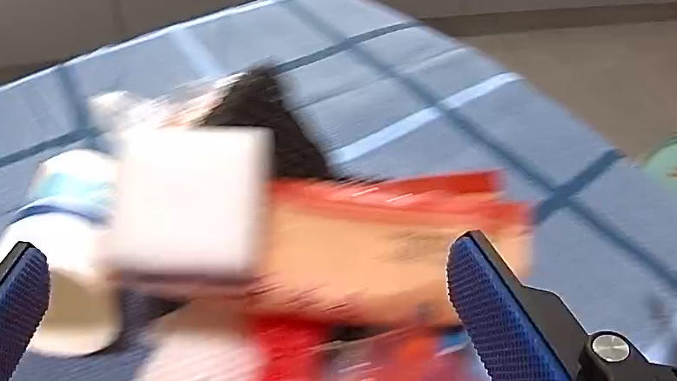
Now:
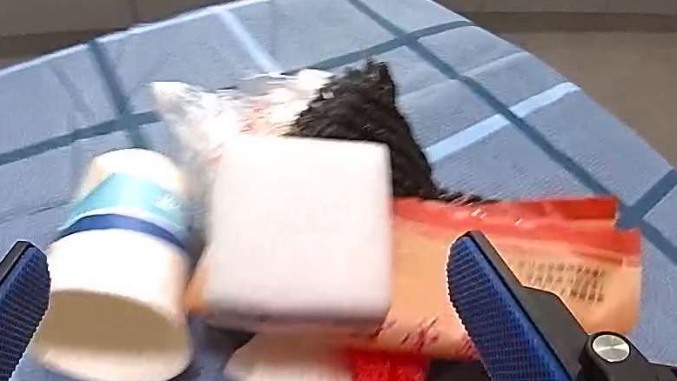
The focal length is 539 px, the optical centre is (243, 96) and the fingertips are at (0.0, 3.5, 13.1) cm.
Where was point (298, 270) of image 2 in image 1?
[180, 239]
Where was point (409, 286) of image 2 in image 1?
[297, 256]
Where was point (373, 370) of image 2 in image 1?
[271, 333]
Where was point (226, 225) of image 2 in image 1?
[126, 204]
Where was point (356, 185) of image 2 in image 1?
[236, 164]
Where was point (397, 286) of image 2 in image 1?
[280, 254]
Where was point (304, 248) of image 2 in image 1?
[186, 220]
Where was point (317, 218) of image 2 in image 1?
[200, 194]
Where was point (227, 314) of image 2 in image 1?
[124, 276]
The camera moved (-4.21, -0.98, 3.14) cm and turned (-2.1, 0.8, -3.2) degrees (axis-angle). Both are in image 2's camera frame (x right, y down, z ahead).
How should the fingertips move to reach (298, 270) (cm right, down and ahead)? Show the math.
Match in image 1: (180, 239)
Lens distortion: small
With the camera's turn undone = (180, 239) rotated by (2.1, -0.8, 3.2) degrees = (166, 214)
Parallax in x = 166 - 298 = -132 px
Pixels from centre = 166 - 243 = -77 px
Depth = (focal length * move right - pixels from centre * move ahead) / parallax = (539 * (-4.21) - (-77) * 3.14) / (-132) = (-2269.19 - (-241.78)) / (-132) = -2027.41 / (-132) = 15.4 cm
Right of the camera ~ 1.6 cm
Down from the camera ~ 5.2 cm
Offset = (right, down, depth) - fingertips = (1.6, 5.2, 15.4) - (0.0, 3.5, 13.1) = (1.6, 1.7, 2.3) cm
Between the fingers? no
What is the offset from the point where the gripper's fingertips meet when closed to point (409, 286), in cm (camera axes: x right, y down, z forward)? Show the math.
Match in image 1: (297, 256)
Lens distortion: too large to triangulate
Depth ~ 16.3 cm
Right of the camera ~ 5.5 cm
Down from the camera ~ 6.2 cm
Offset = (right, down, depth) - fingertips = (5.5, 6.2, 16.3) - (0.0, 3.5, 13.1) = (5.5, 2.7, 3.2) cm
Between the fingers? no
